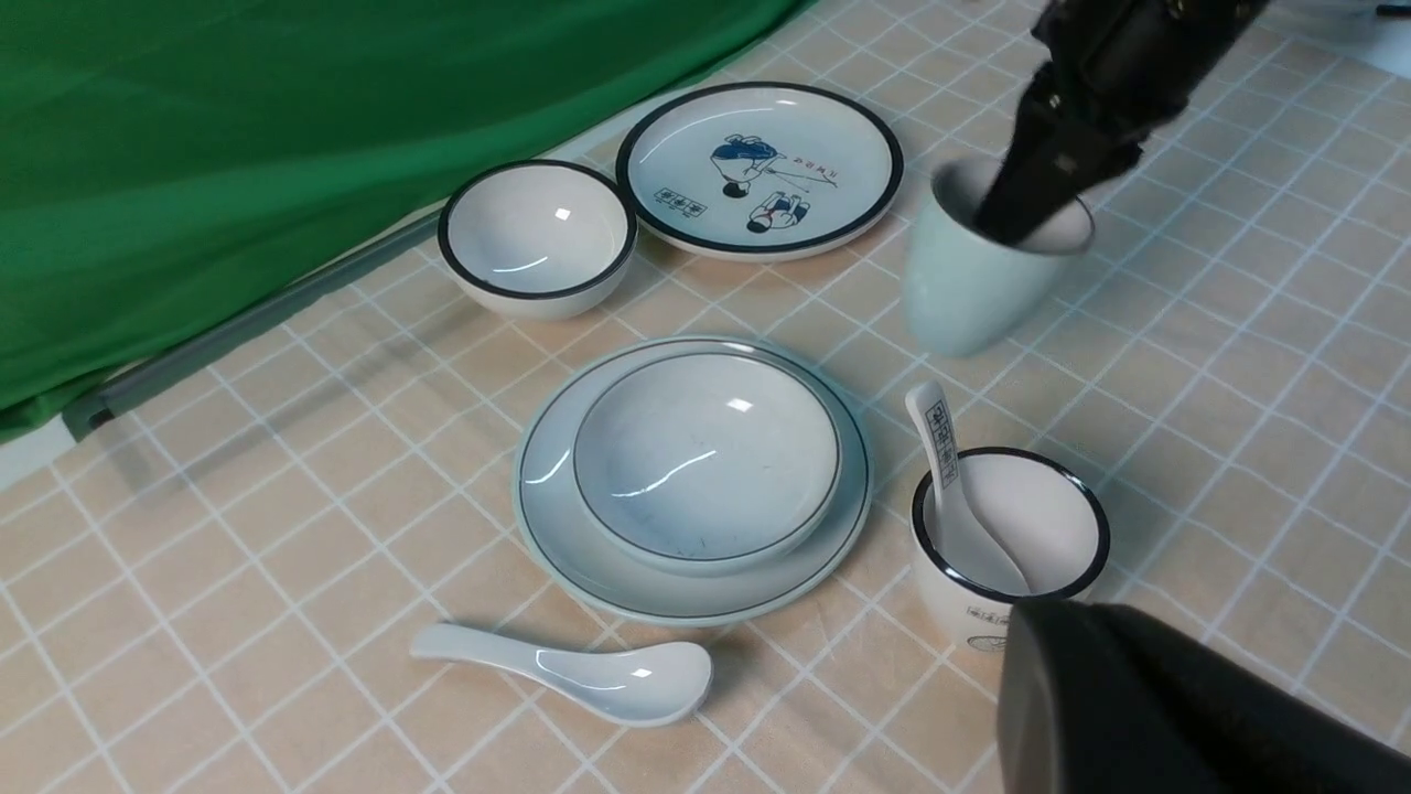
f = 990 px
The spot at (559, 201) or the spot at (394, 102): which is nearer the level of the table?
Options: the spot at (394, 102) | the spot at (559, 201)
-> the spot at (559, 201)
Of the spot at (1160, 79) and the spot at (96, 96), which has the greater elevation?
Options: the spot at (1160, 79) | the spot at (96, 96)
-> the spot at (1160, 79)
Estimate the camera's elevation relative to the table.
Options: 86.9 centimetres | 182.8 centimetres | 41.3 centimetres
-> 41.3 centimetres
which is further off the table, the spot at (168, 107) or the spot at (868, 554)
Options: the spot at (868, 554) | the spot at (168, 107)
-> the spot at (168, 107)
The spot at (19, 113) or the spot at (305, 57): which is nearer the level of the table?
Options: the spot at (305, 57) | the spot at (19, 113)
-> the spot at (305, 57)
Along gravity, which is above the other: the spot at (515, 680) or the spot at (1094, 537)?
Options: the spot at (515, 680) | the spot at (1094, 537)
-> the spot at (1094, 537)
